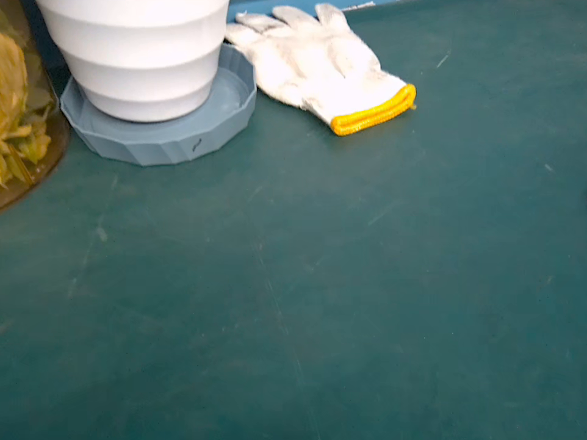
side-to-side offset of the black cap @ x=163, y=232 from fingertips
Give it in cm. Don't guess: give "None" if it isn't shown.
None

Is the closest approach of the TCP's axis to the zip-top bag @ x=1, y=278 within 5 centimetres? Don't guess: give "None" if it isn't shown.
None

